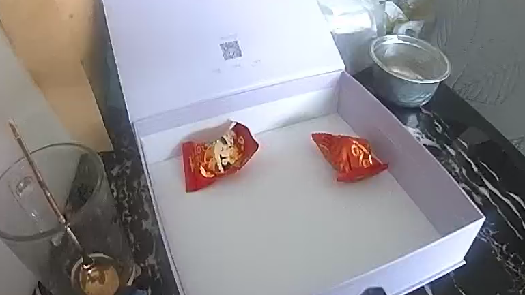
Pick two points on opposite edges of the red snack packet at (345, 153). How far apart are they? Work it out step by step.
Actual size ≈ 3.9 cm
Endpoints: (330, 162), (367, 141)
Size in the image = sqrt((367 - 330)^2 + (162 - 141)^2) = 43 px
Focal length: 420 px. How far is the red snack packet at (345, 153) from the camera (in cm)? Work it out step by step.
Distance from the camera = focal length * actual size / size in the image = 420 * 3.9 / 43 = 38.1 cm
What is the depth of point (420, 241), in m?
0.33
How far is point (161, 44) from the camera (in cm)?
38.7
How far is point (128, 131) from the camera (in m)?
0.46
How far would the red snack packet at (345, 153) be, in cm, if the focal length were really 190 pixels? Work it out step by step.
Distance from the camera = focal length * actual size / size in the image = 190 * 3.9 / 43 = 17.2 cm
